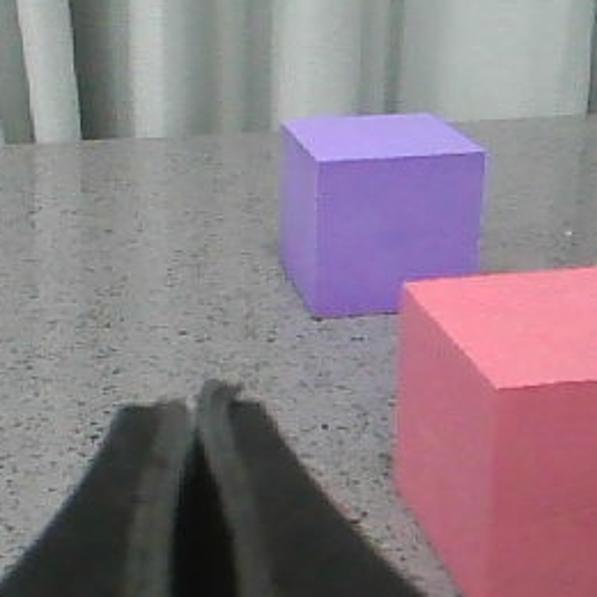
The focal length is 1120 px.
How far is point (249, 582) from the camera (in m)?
0.081
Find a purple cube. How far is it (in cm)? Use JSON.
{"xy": [382, 191], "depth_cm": 39.4}
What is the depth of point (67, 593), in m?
0.078
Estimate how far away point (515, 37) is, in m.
0.671
